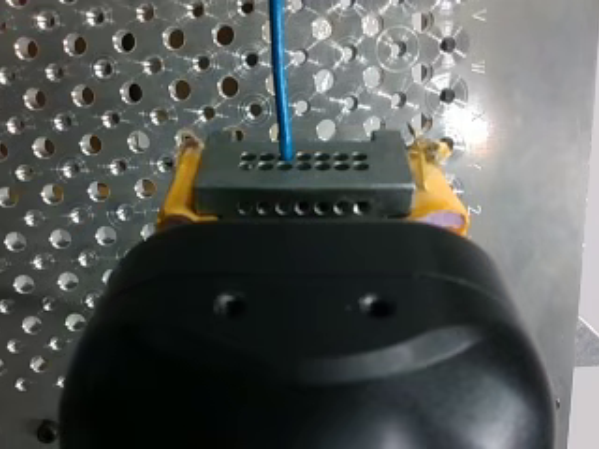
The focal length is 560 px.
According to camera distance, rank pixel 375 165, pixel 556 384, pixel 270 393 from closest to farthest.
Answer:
pixel 270 393, pixel 375 165, pixel 556 384

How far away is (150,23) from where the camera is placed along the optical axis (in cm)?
22.6

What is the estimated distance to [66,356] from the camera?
0.857 ft

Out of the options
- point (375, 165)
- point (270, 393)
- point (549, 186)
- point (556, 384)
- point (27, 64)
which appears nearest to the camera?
point (270, 393)

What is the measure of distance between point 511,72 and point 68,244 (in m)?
0.20

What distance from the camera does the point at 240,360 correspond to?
7.0 centimetres

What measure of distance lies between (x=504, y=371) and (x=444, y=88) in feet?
0.60

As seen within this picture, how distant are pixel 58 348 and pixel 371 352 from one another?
0.751 ft

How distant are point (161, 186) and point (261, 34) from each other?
76 millimetres

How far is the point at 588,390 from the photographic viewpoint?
29.5 cm

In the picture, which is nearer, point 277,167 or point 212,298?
point 212,298

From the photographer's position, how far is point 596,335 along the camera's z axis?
28.5cm

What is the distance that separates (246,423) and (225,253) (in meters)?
0.03

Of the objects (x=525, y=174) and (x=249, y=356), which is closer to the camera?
(x=249, y=356)

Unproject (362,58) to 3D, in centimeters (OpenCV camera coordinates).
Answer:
(2.6, -6.8, 23.2)

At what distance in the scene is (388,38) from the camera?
23.1cm

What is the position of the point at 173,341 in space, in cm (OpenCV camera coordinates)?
(-1.6, 1.5, 7.3)

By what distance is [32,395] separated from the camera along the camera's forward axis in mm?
266

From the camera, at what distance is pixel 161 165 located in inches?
9.52

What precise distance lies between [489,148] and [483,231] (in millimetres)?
37

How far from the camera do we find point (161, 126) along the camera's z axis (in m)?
0.24

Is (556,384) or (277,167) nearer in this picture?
(277,167)

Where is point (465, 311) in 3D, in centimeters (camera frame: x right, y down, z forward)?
(2.2, 1.2, 7.7)
